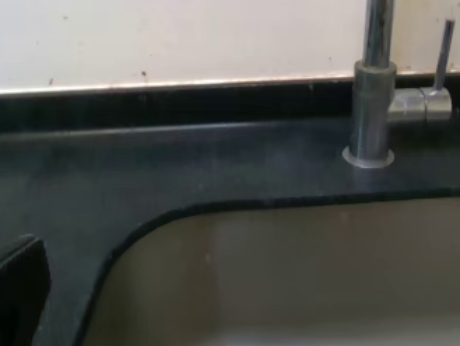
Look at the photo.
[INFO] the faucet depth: 45 cm.
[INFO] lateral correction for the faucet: 11 cm right.
